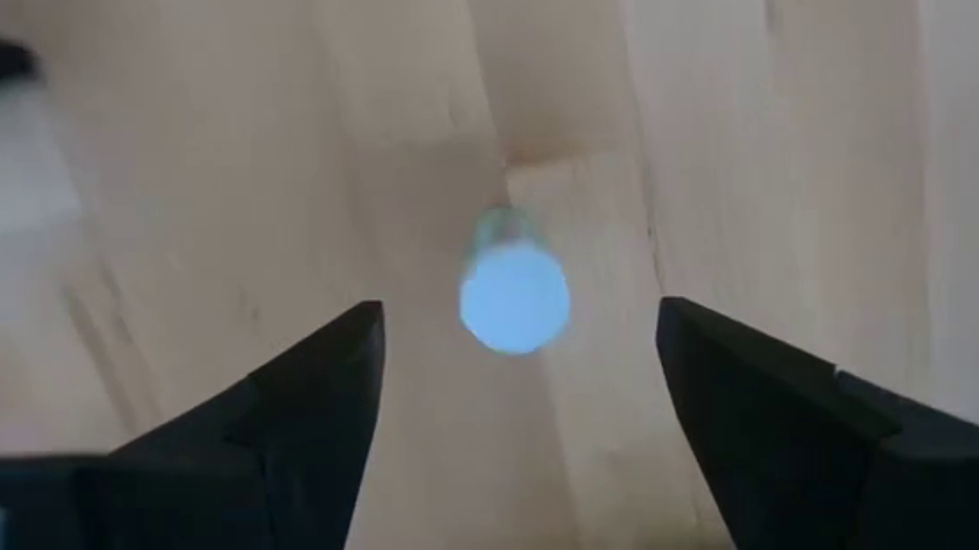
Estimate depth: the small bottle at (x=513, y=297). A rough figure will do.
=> The small bottle at (x=513, y=297) sits about 13 cm away.
